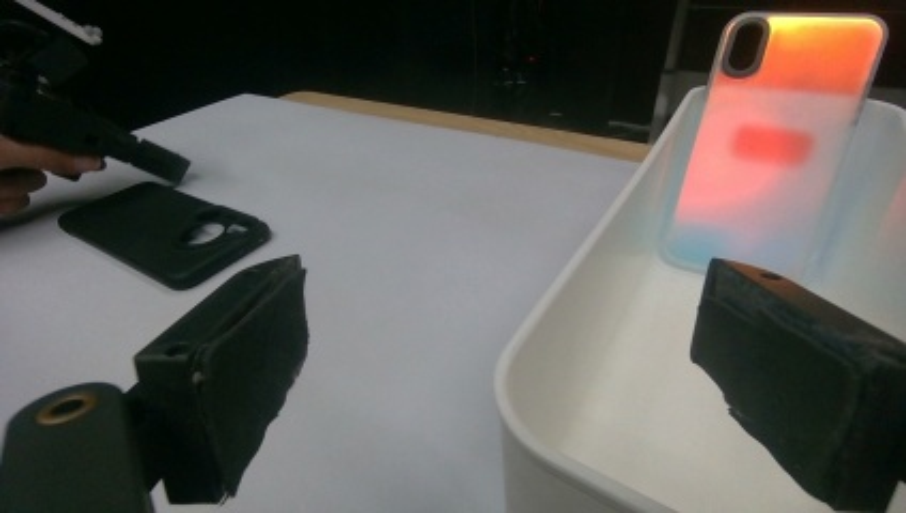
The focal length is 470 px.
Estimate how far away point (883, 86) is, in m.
1.274
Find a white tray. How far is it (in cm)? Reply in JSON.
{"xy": [625, 439], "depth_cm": 19.4}
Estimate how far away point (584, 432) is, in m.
0.197
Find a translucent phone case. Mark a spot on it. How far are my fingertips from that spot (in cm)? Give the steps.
Where the fingertips would meet: pixel (488, 290), depth ≈ 11.2 cm
Translucent phone case: pixel (798, 58), depth ≈ 24.9 cm
Ahead = object depth - fingertip depth = 24.9 - 11.2 = 13.7 cm
Right of the fingertips ≈ 17.9 cm
Down from the fingertips ≈ -11.5 cm
Total distance = √(ahead² + right² + down²) = √(13.7² + 17.9² + (-11.5)²) = 25.3 cm
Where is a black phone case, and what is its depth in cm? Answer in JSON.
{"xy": [142, 223], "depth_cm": 34.0}
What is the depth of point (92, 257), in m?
0.324
